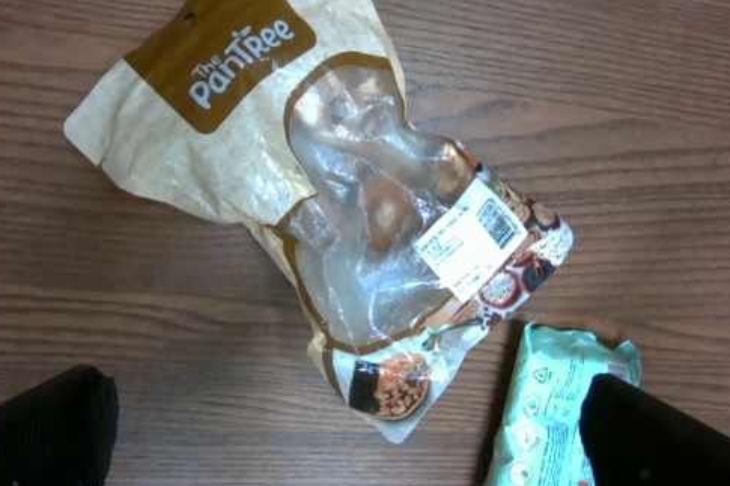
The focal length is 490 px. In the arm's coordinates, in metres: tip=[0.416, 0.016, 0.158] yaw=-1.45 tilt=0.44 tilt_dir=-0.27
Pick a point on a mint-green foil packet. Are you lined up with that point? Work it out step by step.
Mint-green foil packet: pixel (539, 462)
Where the gripper would land: (292, 281)
Gap right in the image ~ 0.135 m
Gap up in the image ~ -0.102 m
Image right, in the arm's axes = (cos(yaw), sin(yaw)) = (cos(-1.45), sin(-1.45)) = (0.121, -0.993)
Image up, in the arm's axes = (-sin(yaw), cos(yaw)) = (0.993, 0.121)
Move = gap right * image right + gap up * image up = 0.135 * (0.121, -0.993) + (-0.102) * (0.993, 0.121) = (-0.085, -0.146) m
Goal = tip + move = (0.416, 0.016) + (-0.085, -0.146) = (0.331, -0.130) m
Distance to move = sqrt((-0.085)**2 + (-0.146)**2) = 0.169 m
Lined up (within 0.02 m)? 0.169 >= 0.02, so no
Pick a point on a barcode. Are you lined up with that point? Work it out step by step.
Barcode: pixel (498, 221)
Where the gripper would land: (292, 281)
Gap right in the image ~ 0.099 m
Gap up in the image ~ 0.028 m
Image right, in the arm's axes = (cos(yaw), sin(yaw)) = (cos(-1.45), sin(-1.45)) = (0.121, -0.993)
Image up, in the arm's axes = (-sin(yaw), cos(yaw)) = (0.993, 0.121)
Move = gap right * image right + gap up * image up = 0.099 * (0.121, -0.993) + 0.028 * (0.993, 0.121) = (0.040, -0.095) m
Goal = tip + move = (0.416, 0.016) + (0.040, -0.095) = (0.456, -0.079) m
Distance to move = sqrt(0.040**2 + (-0.095)**2) = 0.103 m
Lined up (within 0.02 m)? 0.103 >= 0.02, so no
